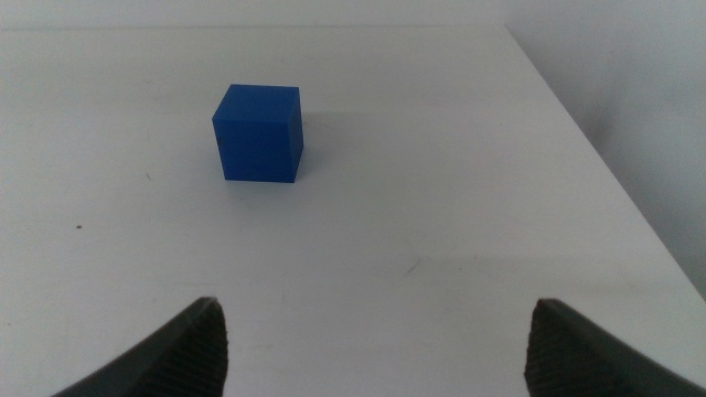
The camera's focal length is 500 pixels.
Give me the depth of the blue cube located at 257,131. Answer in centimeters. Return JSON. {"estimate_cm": 33.9}
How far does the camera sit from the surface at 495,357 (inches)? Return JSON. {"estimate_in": 10.0}
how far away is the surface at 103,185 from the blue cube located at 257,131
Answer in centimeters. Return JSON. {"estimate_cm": 12.5}
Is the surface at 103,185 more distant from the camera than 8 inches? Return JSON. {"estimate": true}
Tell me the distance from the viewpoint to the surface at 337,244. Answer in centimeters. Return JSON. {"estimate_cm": 31.8}
